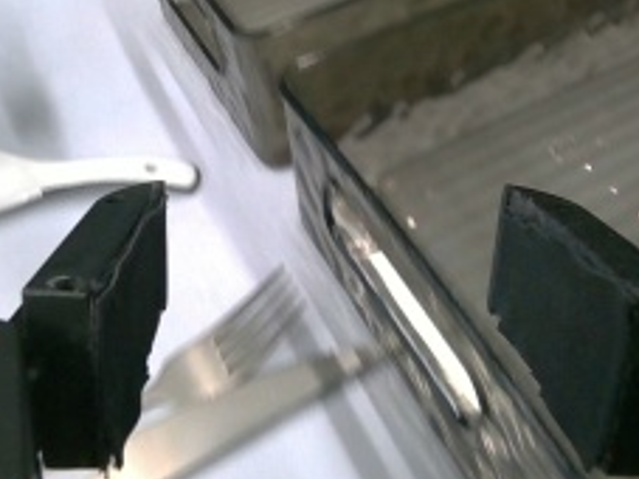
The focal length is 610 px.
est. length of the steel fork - 0.06 m
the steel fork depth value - 0.22 m
